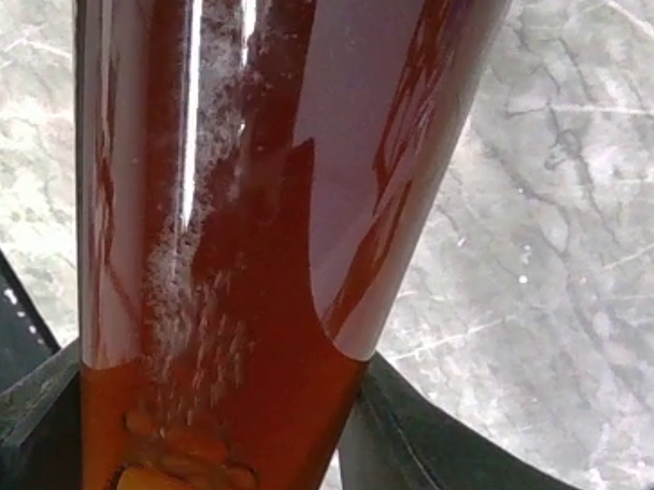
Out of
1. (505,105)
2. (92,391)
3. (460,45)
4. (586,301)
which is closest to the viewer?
(460,45)

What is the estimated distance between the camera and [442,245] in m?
0.266

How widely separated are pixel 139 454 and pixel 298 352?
2.9cm

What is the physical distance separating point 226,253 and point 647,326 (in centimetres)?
21.4

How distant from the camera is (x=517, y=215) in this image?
259mm

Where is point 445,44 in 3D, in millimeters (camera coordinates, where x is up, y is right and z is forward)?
(22, 13, 89)

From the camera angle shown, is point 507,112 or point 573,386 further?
point 573,386

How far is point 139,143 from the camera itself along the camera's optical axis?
91 millimetres

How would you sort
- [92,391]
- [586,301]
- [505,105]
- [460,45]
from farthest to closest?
1. [586,301]
2. [505,105]
3. [92,391]
4. [460,45]

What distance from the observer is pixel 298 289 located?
0.099 m

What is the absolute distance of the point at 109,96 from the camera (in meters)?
0.090

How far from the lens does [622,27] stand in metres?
0.231

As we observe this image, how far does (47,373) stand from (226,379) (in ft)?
0.095

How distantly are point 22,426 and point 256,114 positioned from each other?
46 millimetres

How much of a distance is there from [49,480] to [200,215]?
0.039 metres

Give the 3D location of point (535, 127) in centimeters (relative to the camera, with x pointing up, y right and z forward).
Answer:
(3.6, 6.3, 24.6)

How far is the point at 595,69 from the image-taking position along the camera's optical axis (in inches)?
9.31

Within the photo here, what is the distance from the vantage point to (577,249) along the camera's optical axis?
26.2 cm

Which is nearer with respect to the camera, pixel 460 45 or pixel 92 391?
pixel 460 45

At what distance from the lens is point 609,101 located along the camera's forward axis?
0.240 meters

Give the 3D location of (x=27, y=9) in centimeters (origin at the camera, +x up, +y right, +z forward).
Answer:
(7.6, -9.7, 24.5)

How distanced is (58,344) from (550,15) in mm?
212
